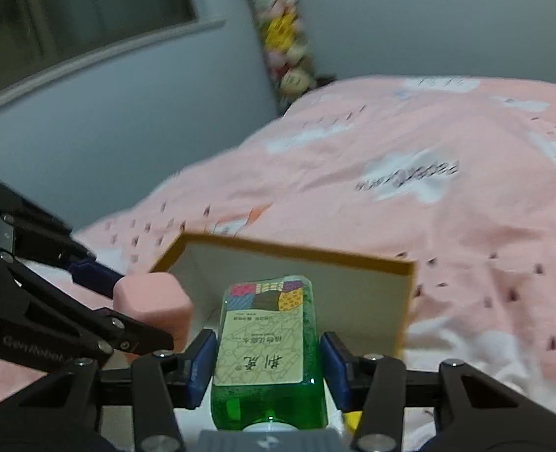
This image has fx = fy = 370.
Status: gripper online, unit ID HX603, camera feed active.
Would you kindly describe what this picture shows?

A black gripper is positioned at a green bottle in front of an open box, with pink patterned fabric spread out behind it and a grey wall in the background.

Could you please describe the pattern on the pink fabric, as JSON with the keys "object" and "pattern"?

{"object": "pink fabric", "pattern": "small printed figures and pale patches"}

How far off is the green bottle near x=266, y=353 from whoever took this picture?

12.7 cm

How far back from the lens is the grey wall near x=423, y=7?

157.2 cm

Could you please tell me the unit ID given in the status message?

HX603

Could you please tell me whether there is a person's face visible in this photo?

No, there isn't.

